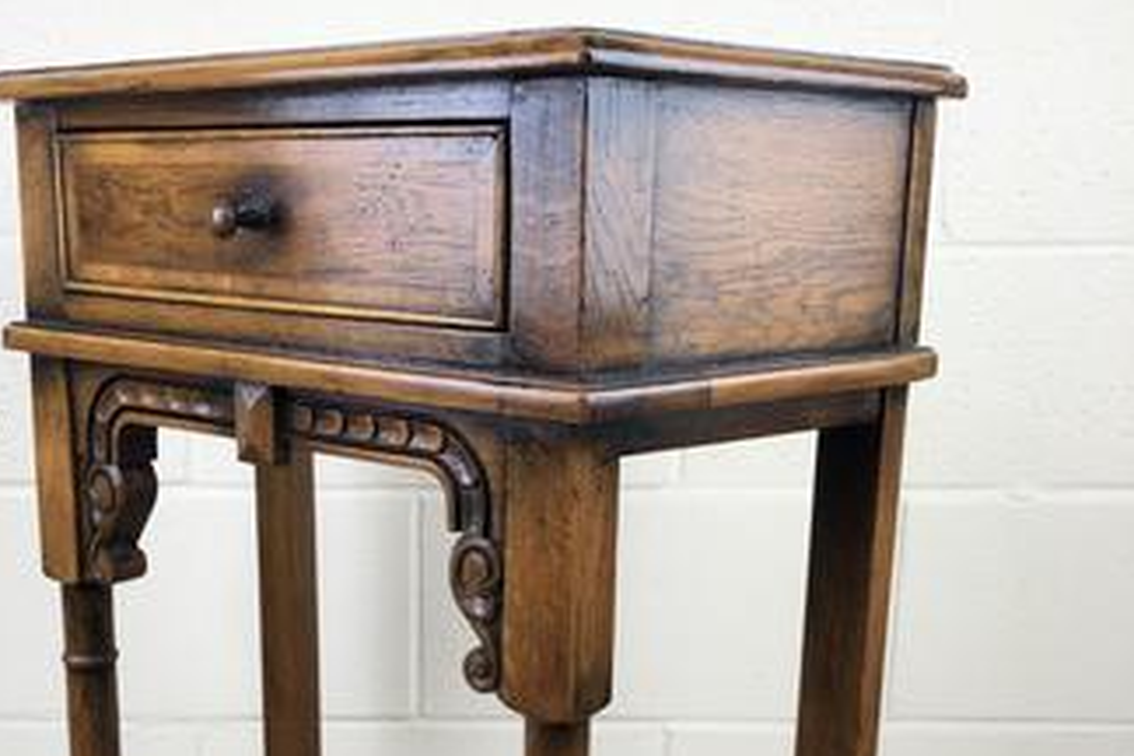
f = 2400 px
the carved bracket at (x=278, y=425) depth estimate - 4.7 ft.
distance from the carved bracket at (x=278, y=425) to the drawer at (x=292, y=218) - 0.4 ft.
